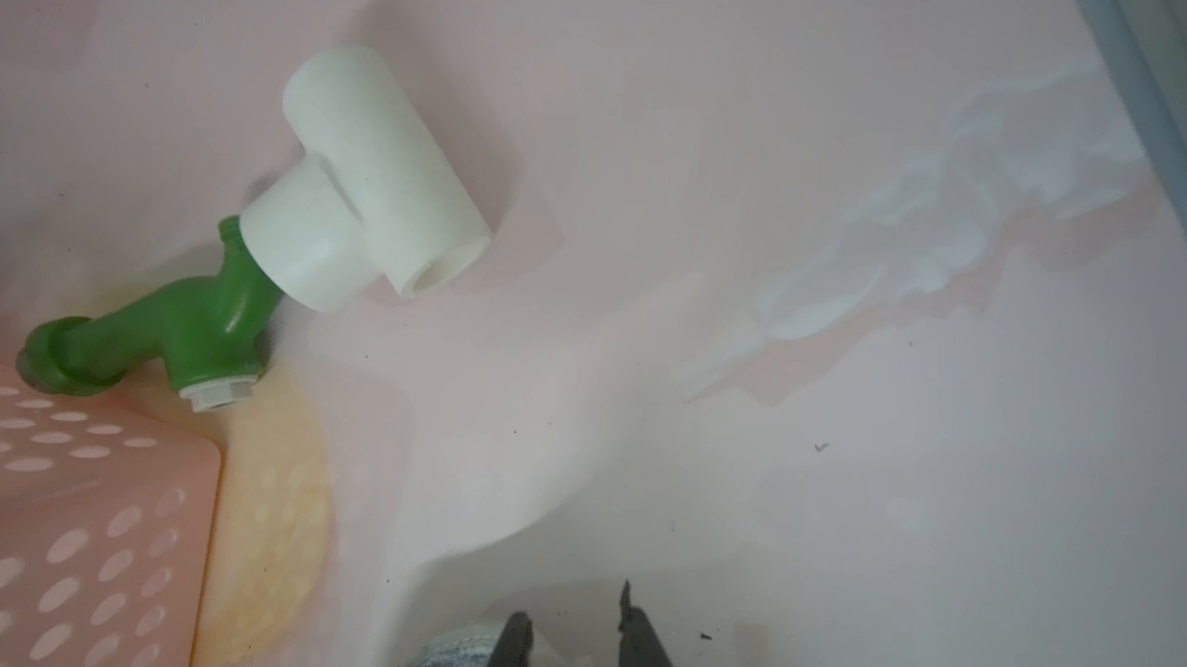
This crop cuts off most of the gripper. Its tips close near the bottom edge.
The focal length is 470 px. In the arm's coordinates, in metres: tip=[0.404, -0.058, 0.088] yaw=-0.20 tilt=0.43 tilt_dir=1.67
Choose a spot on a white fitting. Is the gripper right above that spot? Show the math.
White fitting: at (370, 211)
Spot straight below the gripper: (602, 514)
Gap right in the image ≈ -0.063 m
Gap up in the image ≈ 0.091 m
Image right, in the arm's axes = (cos(yaw), sin(yaw)) = (cos(-0.20), sin(-0.20)) = (0.980, -0.199)
Image up, in the arm's axes = (-sin(yaw), cos(yaw)) = (0.199, 0.980)
Move = gap right × image right + gap up × image up = -0.063 × (0.980, -0.199) + 0.091 × (0.199, 0.980) = (-0.044, 0.102) m
Goal = tip + move = (0.404, -0.058) + (-0.044, 0.102) = (0.360, 0.044) m
Length of the move = √((-0.044)² + 0.102²) = 0.111 m
Lined up (within 0.02 m)? 0.111 ≥ 0.02, so no
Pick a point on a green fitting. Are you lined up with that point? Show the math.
Green fitting: at (197, 324)
Spot straight below the gripper: (602, 514)
Gap right in the image ≈ -0.137 m
Gap up in the image ≈ 0.062 m
Image right, in the arm's axes = (cos(yaw), sin(yaw)) = (cos(-0.20), sin(-0.20)) = (0.980, -0.199)
Image up, in the arm's axes = (-sin(yaw), cos(yaw)) = (0.199, 0.980)
Move = gap right × image right + gap up × image up = -0.137 × (0.980, -0.199) + 0.062 × (0.199, 0.980) = (-0.122, 0.088) m
Goal = tip + move = (0.404, -0.058) + (-0.122, 0.088) = (0.282, 0.030) m
Length of the move = √((-0.122)² + 0.088²) = 0.150 m
Lined up (within 0.02 m)? 0.150 ≥ 0.02, so no
